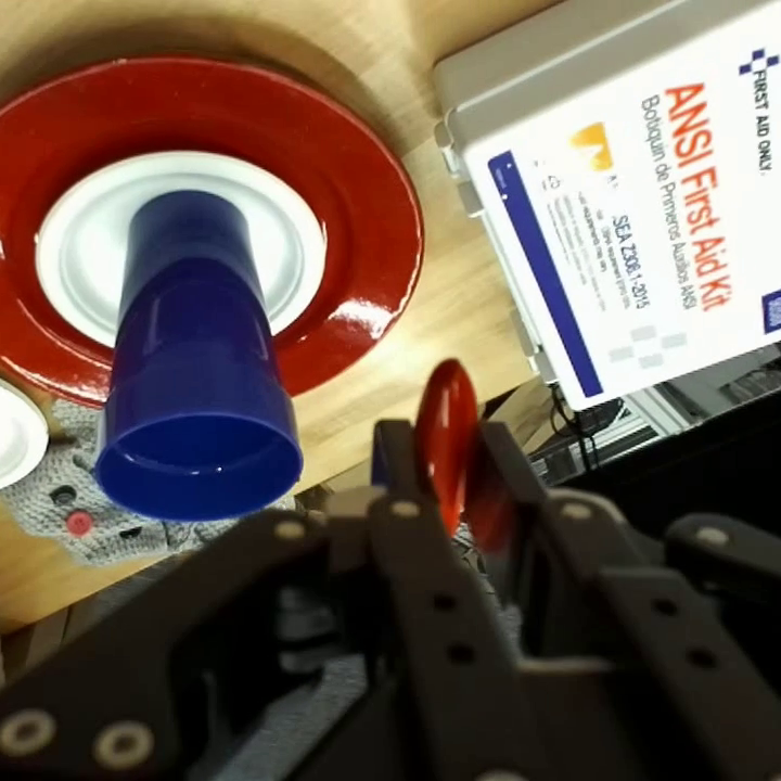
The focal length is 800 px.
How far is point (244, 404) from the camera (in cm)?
31.4
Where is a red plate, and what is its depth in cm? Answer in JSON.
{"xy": [123, 110], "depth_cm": 34.7}
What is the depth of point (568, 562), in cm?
11.7
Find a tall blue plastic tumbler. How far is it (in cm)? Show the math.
Position in the image: (200, 459)
Edge pixels: (190, 520), (236, 209)
Apparent span = sqrt((236 - 190)^2 + (520 - 209)^2) = 314 px
True span: about 15.8 cm
Depth = focal length * true span / apparent span = 800 * 15.8 / 314 = 40.3 cm
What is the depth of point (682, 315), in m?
0.416
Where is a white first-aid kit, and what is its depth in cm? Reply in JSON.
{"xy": [691, 139], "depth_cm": 32.9}
